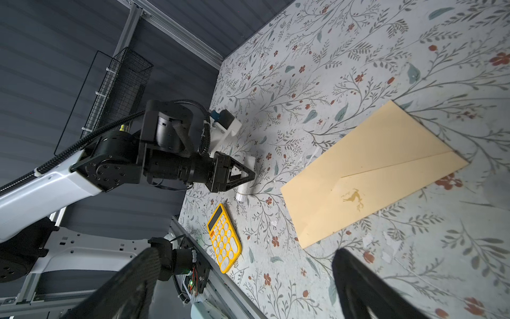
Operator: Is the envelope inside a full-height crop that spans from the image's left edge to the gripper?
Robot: No
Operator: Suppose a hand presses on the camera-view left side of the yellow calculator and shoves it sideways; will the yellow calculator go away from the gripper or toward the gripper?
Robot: Toward the gripper
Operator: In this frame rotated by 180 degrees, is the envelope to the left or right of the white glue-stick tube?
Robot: Left
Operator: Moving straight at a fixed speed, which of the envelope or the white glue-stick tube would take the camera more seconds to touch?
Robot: The white glue-stick tube
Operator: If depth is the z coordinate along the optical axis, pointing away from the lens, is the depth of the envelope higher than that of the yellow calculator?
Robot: No
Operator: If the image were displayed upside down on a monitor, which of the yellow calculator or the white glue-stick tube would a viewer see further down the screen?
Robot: The white glue-stick tube
